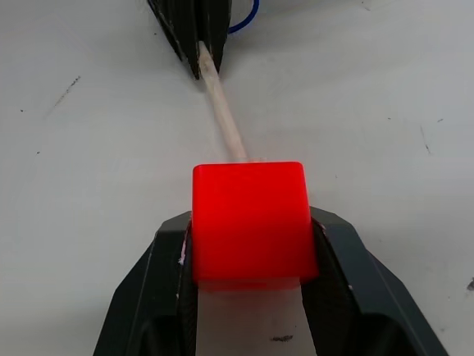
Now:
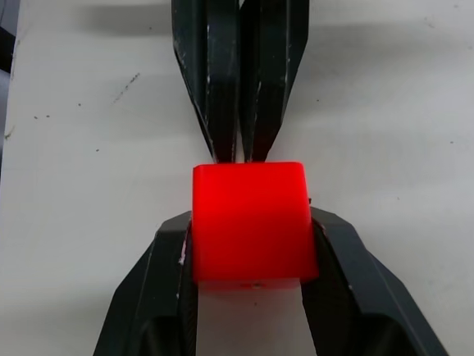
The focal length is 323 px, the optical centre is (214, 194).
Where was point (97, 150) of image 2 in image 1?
[38, 152]
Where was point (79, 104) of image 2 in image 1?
[22, 109]
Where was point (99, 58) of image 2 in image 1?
[42, 65]
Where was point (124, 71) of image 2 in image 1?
[66, 75]
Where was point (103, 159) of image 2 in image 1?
[44, 160]
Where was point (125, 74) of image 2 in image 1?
[66, 78]
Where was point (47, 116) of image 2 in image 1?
out of view
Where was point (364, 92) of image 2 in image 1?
[300, 76]
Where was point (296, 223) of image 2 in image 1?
on the gripper
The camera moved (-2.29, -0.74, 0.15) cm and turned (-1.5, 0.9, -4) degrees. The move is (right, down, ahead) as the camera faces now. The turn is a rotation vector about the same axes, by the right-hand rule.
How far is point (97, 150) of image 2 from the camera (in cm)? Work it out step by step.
Match in image 1: (38, 152)
Lens distortion: small
Corrected for the turn = (38, 152) rotated by (1.5, -0.9, 4) degrees = (34, 130)
Shift in x = 34 - 97 = -63 px
Pixels from centre = 34 - 214 = -180 px
Depth = (focal length * move right - pixels from centre * move ahead) / shift = (323 * (-2.29) - (-180) * 0.15) / (-63) = (-739.67 - (-27)) / (-63) = -712.67 / (-63) = 11.3 cm
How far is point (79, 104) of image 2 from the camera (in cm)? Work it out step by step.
Match in image 1: (22, 109)
Lens distortion: small
Corrected for the turn = (22, 109) rotated by (1.5, -0.9, 4) degrees = (20, 85)
Shift in x = 20 - 79 = -59 px
Pixels from centre = 20 - 214 = -194 px
Depth = (focal length * move right - pixels from centre * move ahead) / shift = (323 * (-2.29) - (-194) * 0.15) / (-59) = (-739.67 - (-29.1)) / (-59) = -710.57 / (-59) = 12.0 cm
